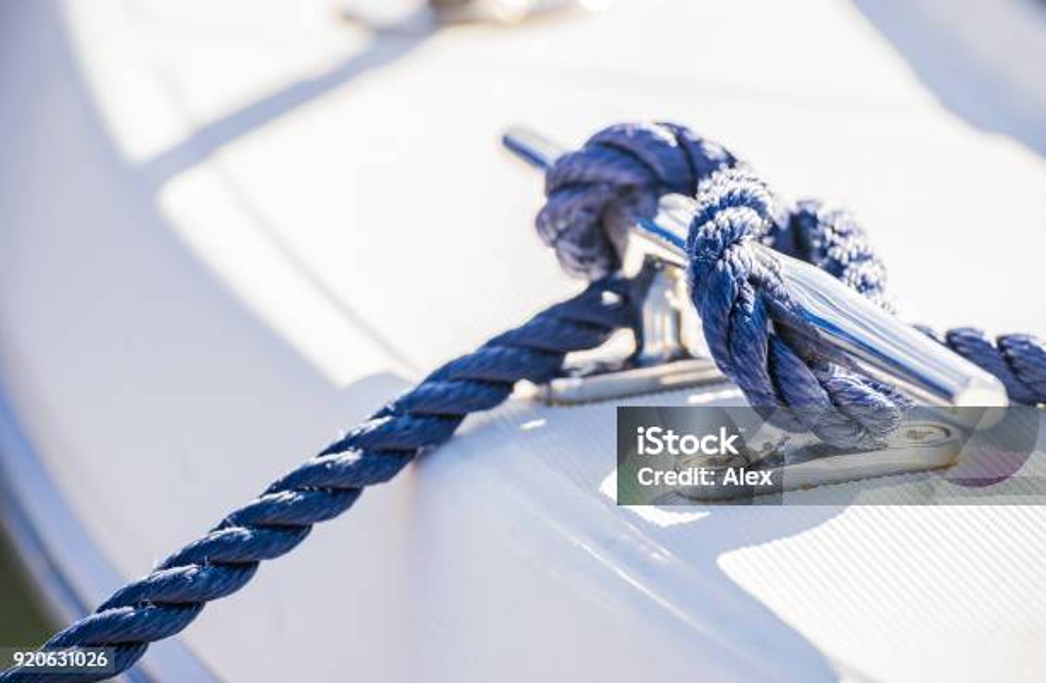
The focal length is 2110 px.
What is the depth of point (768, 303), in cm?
69.9
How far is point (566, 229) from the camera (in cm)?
79.5
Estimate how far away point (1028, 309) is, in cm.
83.3
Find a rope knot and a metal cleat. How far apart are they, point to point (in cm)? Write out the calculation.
Rope knot: at (773, 321), depth ≈ 70.3 cm
Metal cleat: at (810, 292), depth ≈ 69.7 cm
Offset across the image ≈ 1.5 cm
Depth offset = 70.3 - 69.7 = 0.6 cm
Total distance = √(offset across the image² + depth offset²) = √(1.5² + 0.6²) = 1.6 cm
